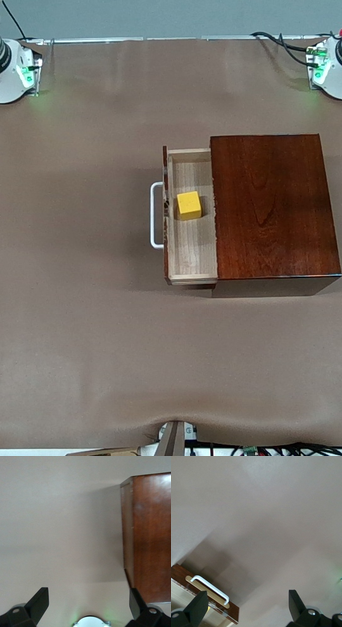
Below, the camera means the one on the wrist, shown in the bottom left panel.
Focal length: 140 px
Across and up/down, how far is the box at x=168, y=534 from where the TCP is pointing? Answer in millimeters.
180 mm right, 68 mm up.
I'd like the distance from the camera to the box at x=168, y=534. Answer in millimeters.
Approx. 331 mm.
